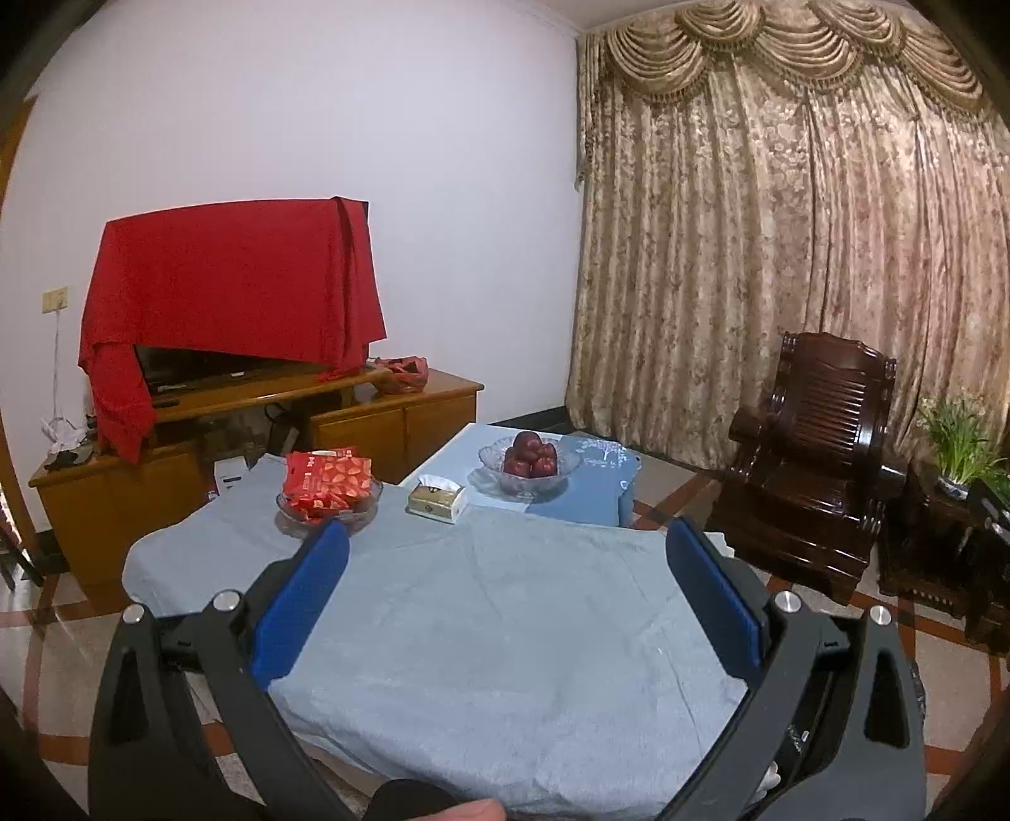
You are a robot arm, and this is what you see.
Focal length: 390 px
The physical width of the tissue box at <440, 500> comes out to 13 centimetres.
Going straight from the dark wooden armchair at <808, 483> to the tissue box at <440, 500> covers 158 centimetres.
